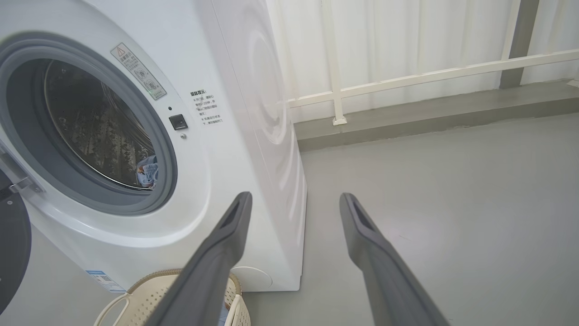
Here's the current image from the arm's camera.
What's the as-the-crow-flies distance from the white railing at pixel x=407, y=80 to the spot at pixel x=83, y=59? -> 124.3 cm
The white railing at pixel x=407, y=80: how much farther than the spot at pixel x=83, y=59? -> 81.3 cm
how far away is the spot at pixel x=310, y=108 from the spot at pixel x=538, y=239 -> 108.5 cm
